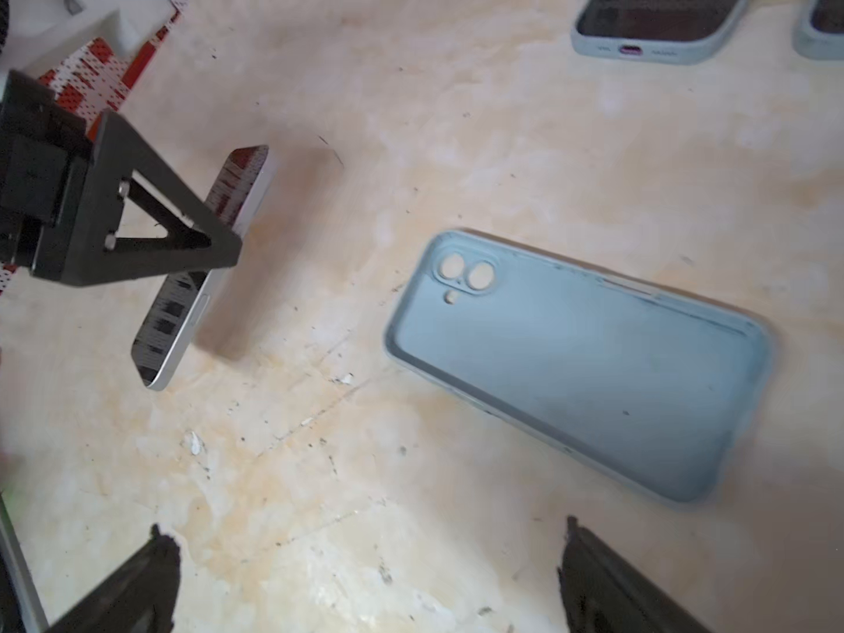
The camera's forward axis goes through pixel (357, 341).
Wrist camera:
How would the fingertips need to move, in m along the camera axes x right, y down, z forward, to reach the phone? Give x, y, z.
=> [-0.118, -0.052, 0.134]
